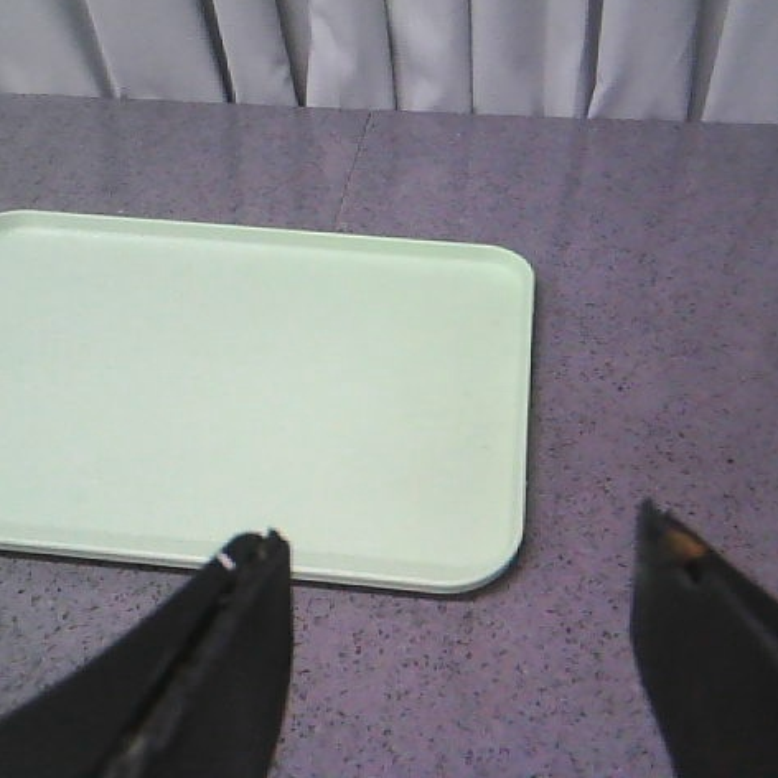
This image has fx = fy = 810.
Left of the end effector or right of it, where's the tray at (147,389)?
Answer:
left
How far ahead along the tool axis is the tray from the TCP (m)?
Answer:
0.305 metres
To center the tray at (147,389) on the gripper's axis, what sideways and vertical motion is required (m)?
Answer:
left by 0.163 metres and down by 0.096 metres
